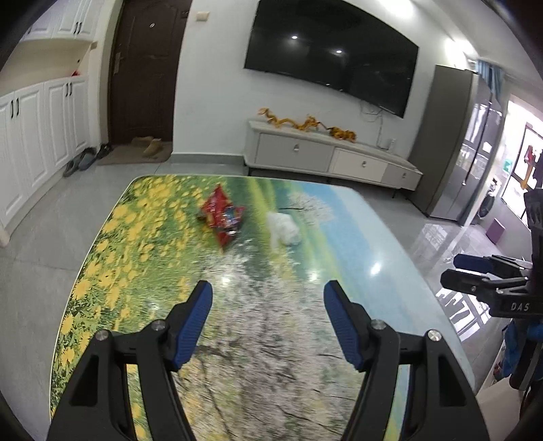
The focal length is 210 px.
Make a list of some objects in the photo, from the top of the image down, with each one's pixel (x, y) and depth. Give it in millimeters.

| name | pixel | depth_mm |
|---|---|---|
| golden dragon figurine | [311, 121] | 1458 |
| shoe | [138, 141] | 1767 |
| white TV cabinet | [267, 146] | 1356 |
| shoe | [155, 146] | 1655 |
| shoe | [105, 149] | 1575 |
| brown doormat | [129, 153] | 1640 |
| red snack bag | [219, 212] | 293 |
| white crumpled tissue | [282, 227] | 339 |

